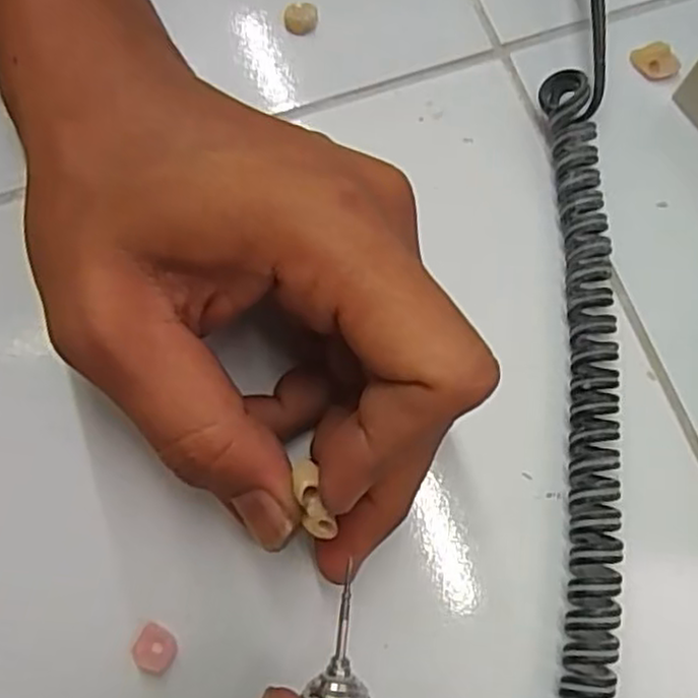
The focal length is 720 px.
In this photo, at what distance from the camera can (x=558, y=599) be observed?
0.210m

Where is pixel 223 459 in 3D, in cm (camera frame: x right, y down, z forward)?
(-2.9, 2.5, 17.4)

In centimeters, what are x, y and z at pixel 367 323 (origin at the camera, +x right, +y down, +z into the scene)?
(0.5, -0.6, 15.4)

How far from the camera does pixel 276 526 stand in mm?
181

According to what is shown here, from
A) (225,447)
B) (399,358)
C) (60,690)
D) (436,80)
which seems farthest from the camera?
(436,80)

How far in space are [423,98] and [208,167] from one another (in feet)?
0.374

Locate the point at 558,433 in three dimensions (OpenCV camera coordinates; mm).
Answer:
(66, 26, 221)

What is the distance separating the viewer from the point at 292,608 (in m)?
0.207

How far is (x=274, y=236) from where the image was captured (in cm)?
15.5

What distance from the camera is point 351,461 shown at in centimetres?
16.7

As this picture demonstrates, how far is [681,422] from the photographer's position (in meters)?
0.222

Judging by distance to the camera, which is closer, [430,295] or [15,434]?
[430,295]

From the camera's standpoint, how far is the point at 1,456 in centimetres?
22.7

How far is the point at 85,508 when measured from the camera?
223mm

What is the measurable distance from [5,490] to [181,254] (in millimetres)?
107

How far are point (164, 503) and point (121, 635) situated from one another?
36mm

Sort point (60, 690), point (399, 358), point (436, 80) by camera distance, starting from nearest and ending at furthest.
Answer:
point (399, 358) < point (60, 690) < point (436, 80)

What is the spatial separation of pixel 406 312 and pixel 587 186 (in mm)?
108

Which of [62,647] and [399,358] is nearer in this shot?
[399,358]

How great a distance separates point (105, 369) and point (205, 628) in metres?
0.084

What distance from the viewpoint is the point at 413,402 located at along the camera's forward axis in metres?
0.157

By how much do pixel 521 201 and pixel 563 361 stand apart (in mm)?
57

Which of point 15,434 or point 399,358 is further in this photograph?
point 15,434
